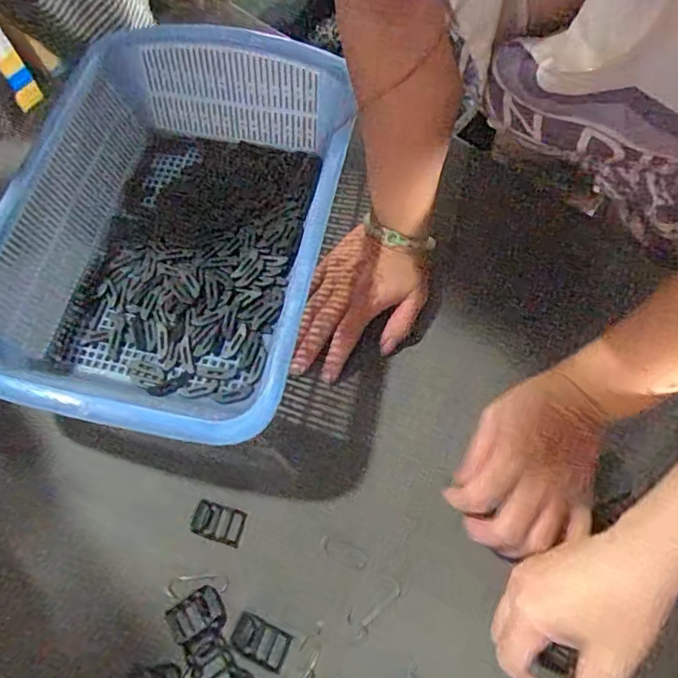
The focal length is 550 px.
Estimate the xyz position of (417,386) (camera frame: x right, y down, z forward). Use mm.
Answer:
(66, 39, 476)

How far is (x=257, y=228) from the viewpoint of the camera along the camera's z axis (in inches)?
20.31

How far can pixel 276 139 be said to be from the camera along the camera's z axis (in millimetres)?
546

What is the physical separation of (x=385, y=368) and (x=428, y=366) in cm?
3.9

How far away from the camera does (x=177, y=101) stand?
0.534 meters

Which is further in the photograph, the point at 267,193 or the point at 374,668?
the point at 267,193

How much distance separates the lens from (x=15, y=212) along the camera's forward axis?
0.427m

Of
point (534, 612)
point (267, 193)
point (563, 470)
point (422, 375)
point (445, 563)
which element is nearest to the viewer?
point (534, 612)

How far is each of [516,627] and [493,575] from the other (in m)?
0.086

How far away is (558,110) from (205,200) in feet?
1.214

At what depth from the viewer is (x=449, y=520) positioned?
44.1cm

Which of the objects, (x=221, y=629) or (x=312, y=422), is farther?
(x=312, y=422)

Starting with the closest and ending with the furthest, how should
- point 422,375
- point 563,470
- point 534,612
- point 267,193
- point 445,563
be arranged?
point 534,612, point 563,470, point 445,563, point 422,375, point 267,193

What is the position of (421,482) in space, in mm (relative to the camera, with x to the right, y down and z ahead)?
(65, 114, 453)

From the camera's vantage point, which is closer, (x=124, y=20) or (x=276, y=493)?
(x=276, y=493)

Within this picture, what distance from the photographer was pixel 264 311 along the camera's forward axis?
48.6cm

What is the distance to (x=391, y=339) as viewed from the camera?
1.554 feet

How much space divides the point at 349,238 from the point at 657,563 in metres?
0.324

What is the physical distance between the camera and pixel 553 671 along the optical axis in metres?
0.344

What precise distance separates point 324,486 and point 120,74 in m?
0.421

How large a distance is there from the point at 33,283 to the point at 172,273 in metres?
0.117

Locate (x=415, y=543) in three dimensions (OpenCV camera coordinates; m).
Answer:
(0.057, 0.154, 0.434)

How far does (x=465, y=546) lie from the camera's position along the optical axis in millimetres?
432
